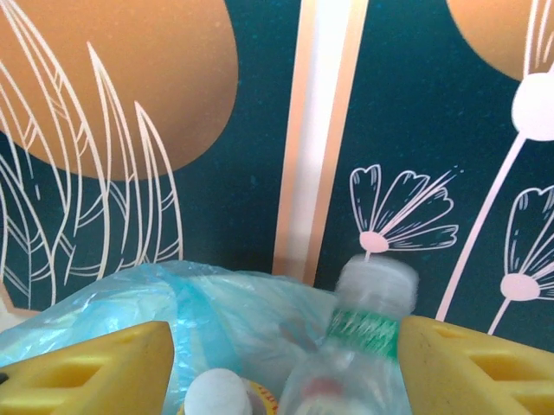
[request] Left of the end effector or right of it, where's the light teal plastic bag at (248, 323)?
[reply] Left.
[request] Which way to the white bottle cap at (218, 391) from the tool tip, left or right?
[reply] Left.
[request] Guess how far the light teal plastic bag is from the lens. Roughly is fine.
[reply] ~23 cm.
[request] Per the end effector's camera, does it need to go up or down to point at the white bottle cap at (218, 391)?
[reply] Down.
